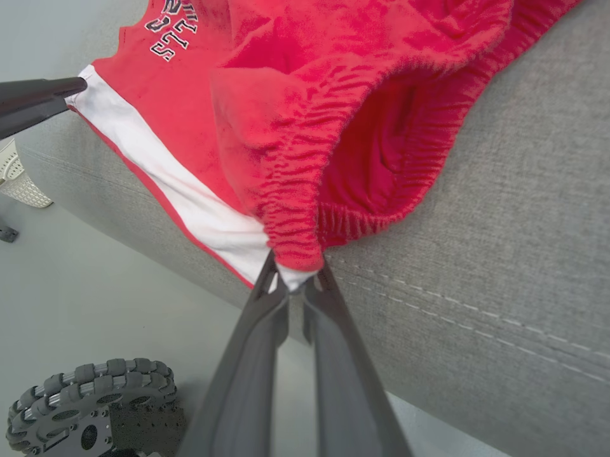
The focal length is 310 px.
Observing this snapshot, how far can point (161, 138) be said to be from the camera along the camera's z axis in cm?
17.8

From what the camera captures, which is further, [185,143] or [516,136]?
[185,143]

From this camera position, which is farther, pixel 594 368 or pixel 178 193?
pixel 178 193

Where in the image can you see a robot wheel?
(87, 407)

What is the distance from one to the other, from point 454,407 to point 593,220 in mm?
86

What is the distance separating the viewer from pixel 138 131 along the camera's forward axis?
18.8 cm

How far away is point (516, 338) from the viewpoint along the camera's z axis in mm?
110

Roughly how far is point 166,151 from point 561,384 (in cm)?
19.9

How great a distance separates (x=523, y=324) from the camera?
0.109m

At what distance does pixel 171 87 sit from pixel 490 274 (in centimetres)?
19.8

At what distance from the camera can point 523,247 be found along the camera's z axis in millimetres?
111

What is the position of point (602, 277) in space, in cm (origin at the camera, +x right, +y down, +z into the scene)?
(9.2, 1.5, 9.9)

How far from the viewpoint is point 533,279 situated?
0.355 ft

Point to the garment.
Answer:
[290,95]

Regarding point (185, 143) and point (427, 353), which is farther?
point (185, 143)

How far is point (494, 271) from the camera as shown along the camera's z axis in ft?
0.375

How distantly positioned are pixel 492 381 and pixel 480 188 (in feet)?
0.232

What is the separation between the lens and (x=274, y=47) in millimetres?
136

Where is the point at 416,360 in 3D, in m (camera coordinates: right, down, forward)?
(0.046, 0.055, 0.132)
